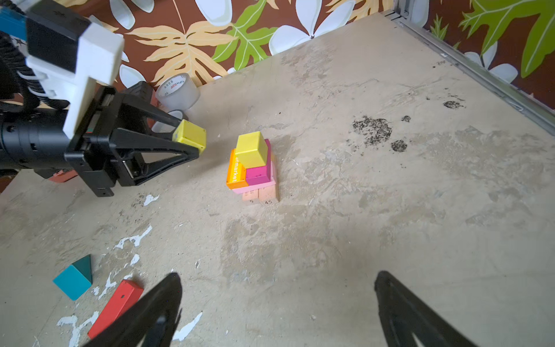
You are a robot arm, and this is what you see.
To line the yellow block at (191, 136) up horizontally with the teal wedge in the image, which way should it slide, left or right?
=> left
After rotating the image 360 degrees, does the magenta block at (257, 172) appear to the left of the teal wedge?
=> no
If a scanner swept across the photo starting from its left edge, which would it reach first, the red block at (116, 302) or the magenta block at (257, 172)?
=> the red block
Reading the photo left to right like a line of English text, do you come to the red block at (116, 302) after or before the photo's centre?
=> before
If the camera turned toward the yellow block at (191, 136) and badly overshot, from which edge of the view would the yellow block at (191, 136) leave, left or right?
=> right
